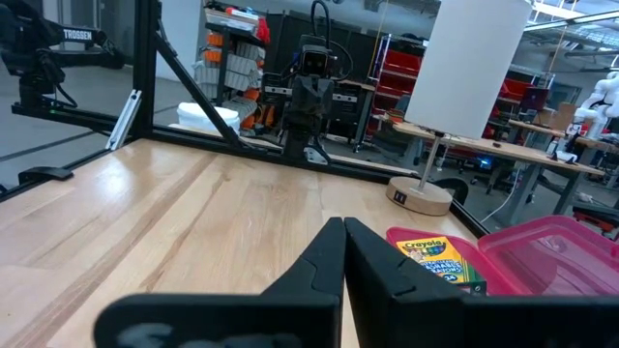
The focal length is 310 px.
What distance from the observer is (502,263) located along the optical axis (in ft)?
1.516

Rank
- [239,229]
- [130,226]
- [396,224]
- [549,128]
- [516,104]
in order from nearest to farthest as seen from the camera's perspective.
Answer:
[130,226], [239,229], [396,224], [549,128], [516,104]

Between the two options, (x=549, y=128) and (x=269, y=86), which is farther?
(x=549, y=128)

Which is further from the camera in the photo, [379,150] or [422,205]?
[379,150]

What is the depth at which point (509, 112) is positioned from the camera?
148.48 inches

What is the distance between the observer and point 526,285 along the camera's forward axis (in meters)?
0.433

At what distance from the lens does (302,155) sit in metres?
0.767

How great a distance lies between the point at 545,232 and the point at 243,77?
2.672m

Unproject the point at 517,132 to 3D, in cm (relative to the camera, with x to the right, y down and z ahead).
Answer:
(246.4, -52.1, 369.3)

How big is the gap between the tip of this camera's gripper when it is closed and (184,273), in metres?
0.288

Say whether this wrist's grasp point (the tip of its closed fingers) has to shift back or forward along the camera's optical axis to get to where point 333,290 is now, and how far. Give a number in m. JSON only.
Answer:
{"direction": "back", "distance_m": 0.050}

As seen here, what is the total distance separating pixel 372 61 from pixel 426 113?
3708 mm

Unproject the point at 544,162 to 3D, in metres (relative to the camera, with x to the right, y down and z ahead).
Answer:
(1.923, -0.114, 2.556)

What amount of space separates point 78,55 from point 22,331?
721 mm

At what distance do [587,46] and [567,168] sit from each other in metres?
3.213

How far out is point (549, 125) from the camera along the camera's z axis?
3485mm

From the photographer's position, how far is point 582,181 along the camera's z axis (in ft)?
9.539

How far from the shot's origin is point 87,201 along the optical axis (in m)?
0.430

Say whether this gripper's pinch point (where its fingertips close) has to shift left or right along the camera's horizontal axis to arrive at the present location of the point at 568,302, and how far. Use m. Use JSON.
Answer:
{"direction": "right", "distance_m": 0.019}

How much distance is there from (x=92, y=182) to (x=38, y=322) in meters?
0.284

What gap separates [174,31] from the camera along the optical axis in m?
4.413

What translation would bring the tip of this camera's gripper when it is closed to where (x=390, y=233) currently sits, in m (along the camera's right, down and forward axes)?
(0.106, 0.065, 0.350)

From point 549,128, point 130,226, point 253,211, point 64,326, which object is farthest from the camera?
point 549,128

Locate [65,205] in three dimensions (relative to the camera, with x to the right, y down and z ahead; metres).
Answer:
(-0.325, 0.038, 0.411)

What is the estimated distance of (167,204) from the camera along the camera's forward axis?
0.470 meters

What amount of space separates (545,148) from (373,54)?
2302 mm
